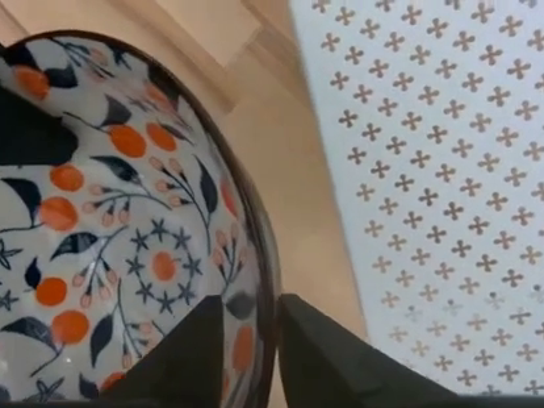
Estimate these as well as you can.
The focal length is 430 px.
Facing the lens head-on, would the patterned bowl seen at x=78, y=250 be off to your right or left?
right
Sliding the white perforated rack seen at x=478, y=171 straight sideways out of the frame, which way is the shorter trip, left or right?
right
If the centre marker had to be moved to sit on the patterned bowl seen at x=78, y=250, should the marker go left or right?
left
